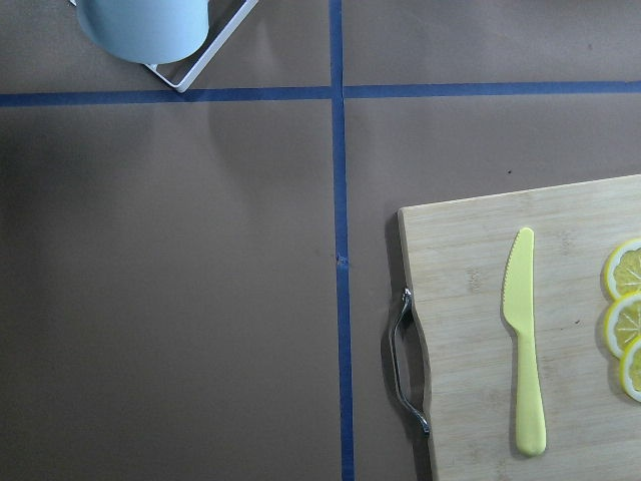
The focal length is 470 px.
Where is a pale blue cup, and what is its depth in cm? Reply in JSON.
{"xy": [138, 30], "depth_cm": 25.1}
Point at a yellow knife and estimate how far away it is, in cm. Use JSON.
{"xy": [517, 285], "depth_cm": 35.7}
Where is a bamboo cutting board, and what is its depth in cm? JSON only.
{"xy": [457, 241], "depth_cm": 35.7}
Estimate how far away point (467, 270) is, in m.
0.36
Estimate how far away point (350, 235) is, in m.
0.37
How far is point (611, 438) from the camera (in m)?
0.36
